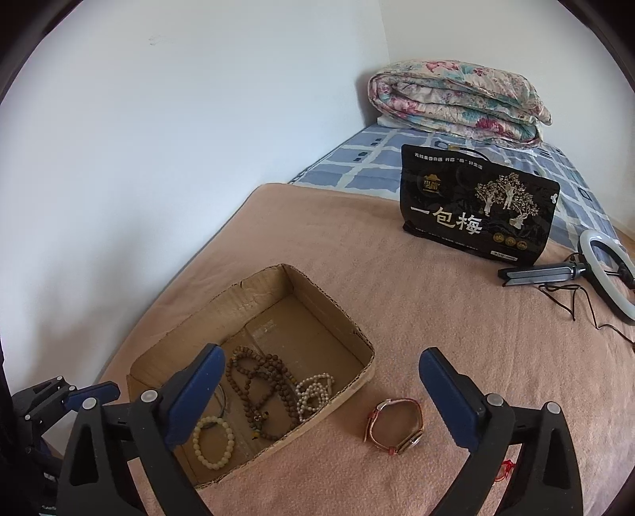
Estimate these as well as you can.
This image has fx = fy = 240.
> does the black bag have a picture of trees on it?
yes, there are trees printed on it.
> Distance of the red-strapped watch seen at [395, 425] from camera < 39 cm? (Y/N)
Y
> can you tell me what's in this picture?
a robot's grippers with blue pads reach over a bed with a pinkish blanket, where there's an open cardboard box of beaded jewelry, a watch, a black printed bag, a white ring-shaped device with a cable and a folded floral quilt.
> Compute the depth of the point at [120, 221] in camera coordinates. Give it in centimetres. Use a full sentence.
In this image, the depth of the point at [120, 221] is roughly 29.8 cm.
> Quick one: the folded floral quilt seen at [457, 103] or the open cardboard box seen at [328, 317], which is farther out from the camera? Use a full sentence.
For the open cardboard box seen at [328, 317] versus the folded floral quilt seen at [457, 103], the deeper object is the folded floral quilt.
